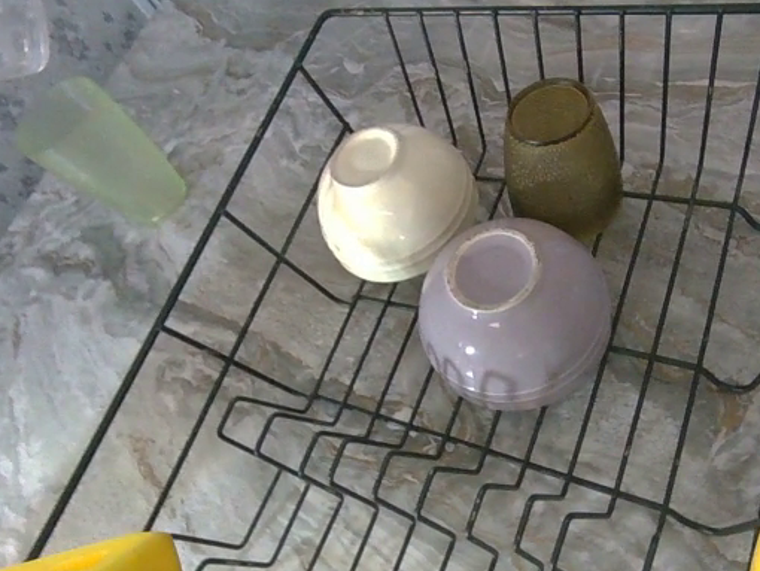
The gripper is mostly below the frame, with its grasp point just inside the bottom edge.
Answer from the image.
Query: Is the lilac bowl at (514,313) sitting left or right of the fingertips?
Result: right
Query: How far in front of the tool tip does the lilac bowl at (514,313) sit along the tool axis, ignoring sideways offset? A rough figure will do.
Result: approximately 20 centimetres
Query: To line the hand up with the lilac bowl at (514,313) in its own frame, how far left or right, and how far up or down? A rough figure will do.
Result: 3 centimetres to the right and 4 centimetres down
